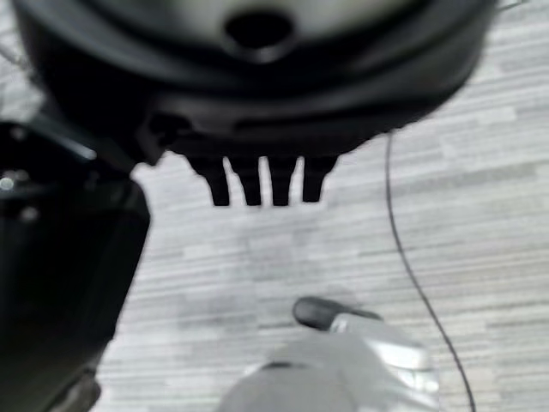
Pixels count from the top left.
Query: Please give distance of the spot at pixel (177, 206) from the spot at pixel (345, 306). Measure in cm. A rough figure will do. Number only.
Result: 51
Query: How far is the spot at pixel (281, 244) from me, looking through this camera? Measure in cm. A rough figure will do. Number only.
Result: 65
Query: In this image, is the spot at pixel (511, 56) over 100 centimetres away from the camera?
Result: no
